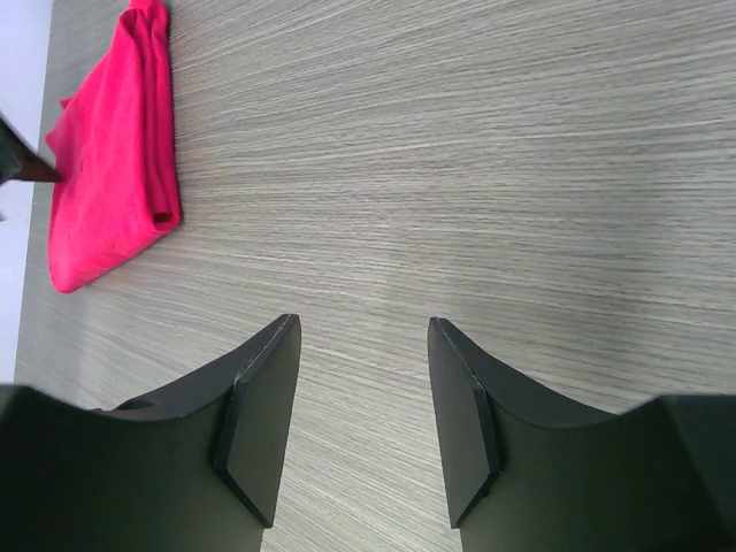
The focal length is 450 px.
Prompt: Depth of point <699, 275> minus depth of point <446, 336>?
Response: 3.6 cm.

Prompt: Depth of point <334, 495> minus depth of point <675, 50>?
Response: 9.0 cm.

Prompt: Depth of point <300, 427> minus depth of point <666, 263>?
Response: 11.2 cm.

Prompt: distance from camera to point <528, 171>?
Response: 20.1 cm.

